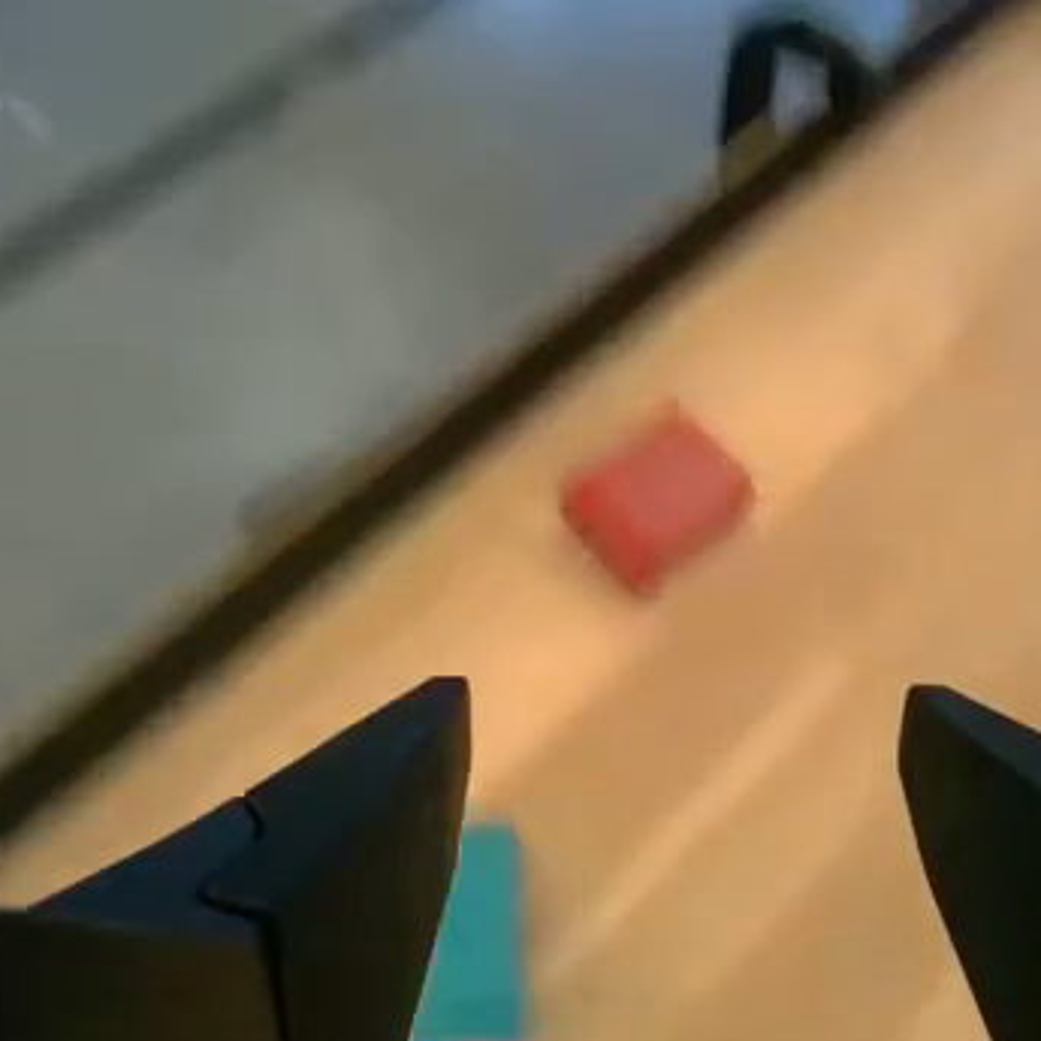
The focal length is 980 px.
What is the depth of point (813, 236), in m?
0.432
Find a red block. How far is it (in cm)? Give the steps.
Pixel: (659, 499)
Endpoints: (595, 550), (718, 448)
Size in pixels = √((718 - 595)² + (550 - 448)²) = 160 px
True size ≈ 5.8 cm
Distance = focal length · true size / size in pixels = 980 · 5.8 / 160 = 35.5 cm
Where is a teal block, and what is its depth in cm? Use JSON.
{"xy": [472, 1012], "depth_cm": 28.5}
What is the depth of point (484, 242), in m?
1.556
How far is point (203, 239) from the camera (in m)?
1.577
